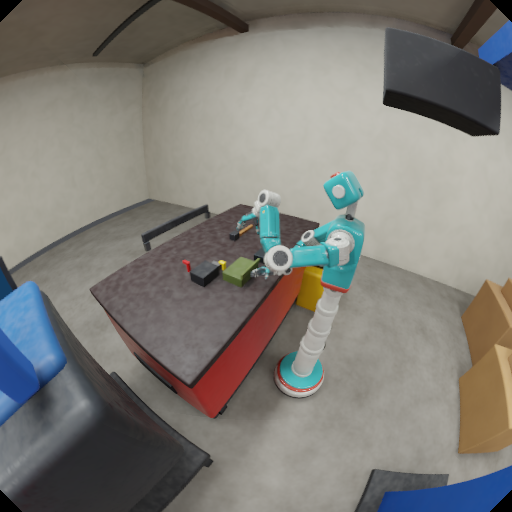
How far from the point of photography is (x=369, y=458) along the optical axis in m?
0.82

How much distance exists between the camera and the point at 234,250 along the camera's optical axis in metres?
1.38

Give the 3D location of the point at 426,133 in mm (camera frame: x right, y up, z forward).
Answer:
(2303, 1654, 1799)

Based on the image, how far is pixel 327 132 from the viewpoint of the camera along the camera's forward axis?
2.55 metres

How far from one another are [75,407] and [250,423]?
128.5 cm

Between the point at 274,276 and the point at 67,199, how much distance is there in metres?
5.00

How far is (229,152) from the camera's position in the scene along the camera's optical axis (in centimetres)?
349.7

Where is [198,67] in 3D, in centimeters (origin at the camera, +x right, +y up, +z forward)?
(-113.5, 372.1, 281.9)

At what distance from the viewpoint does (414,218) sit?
2439 millimetres

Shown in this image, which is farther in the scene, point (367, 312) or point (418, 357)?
point (367, 312)

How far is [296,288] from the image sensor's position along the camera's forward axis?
6.108 feet

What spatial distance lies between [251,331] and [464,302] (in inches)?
139.00

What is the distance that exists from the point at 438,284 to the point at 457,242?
768 millimetres

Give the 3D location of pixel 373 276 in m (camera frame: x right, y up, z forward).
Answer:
(1.689, -0.295, 2.668)

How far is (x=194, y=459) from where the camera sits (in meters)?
0.72

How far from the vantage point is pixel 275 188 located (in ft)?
11.20

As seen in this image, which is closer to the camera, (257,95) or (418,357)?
(418,357)

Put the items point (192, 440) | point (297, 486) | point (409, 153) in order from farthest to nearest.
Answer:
point (409, 153) → point (192, 440) → point (297, 486)

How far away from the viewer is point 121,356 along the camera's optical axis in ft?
4.84

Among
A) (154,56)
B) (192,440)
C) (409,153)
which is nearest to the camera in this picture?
(192,440)

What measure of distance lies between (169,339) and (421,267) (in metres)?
3.60

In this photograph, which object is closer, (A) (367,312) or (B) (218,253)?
(B) (218,253)

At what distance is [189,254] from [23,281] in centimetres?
374.5
